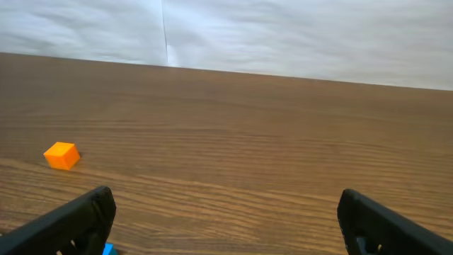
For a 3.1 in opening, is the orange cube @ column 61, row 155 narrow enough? yep
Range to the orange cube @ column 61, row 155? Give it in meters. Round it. 0.31 m
